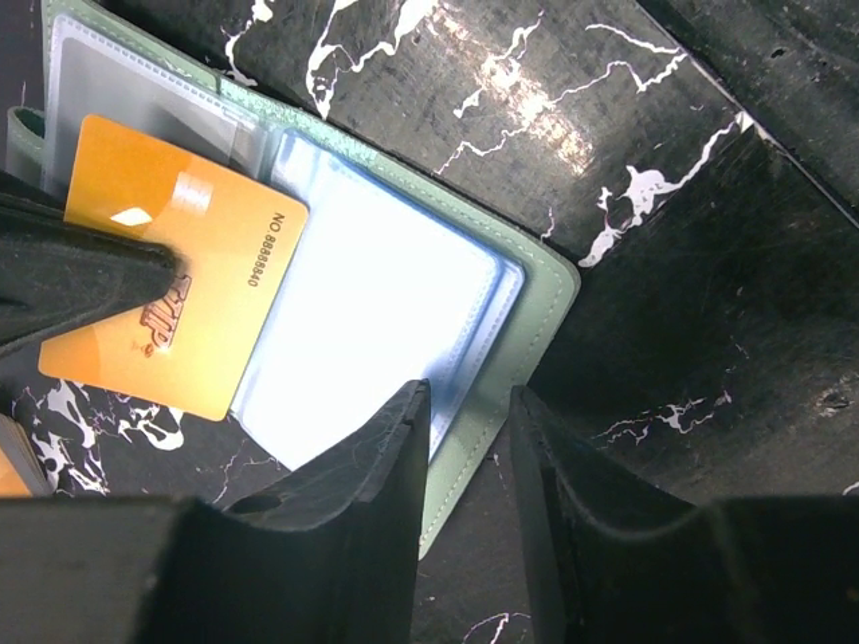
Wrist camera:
Tell me whether the orange credit card seen at (165, 354) is left or right of the end effector.

left

What's the approach-axis offset to the orange credit card seen at (165, 354) from the fingertips (m)?

0.020

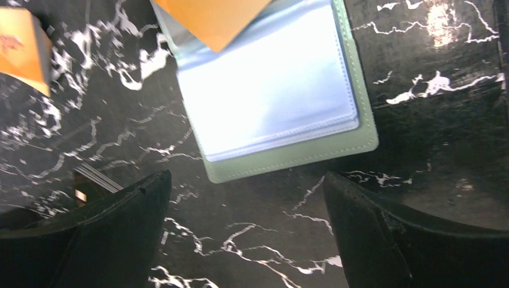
Tell me whether the orange credit card seen at (214, 19) is left or right of the end effector.

left

What's the approach-axis offset to the orange credit card seen at (214, 19) from the fingertips (m)?

0.049

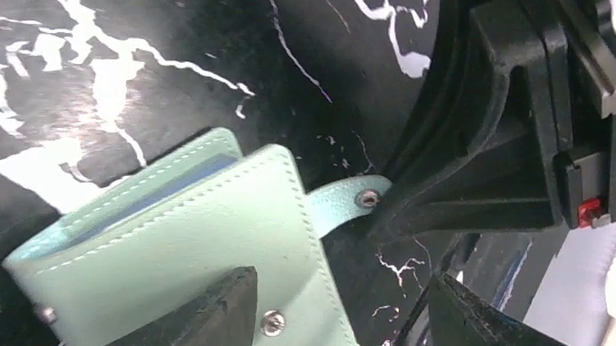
Tell me whether the wallet seen at (213, 211) is left or right of the end effector.

left

What's the approach-axis offset to the wallet seen at (213, 211) from the fingertips (m)?

0.012

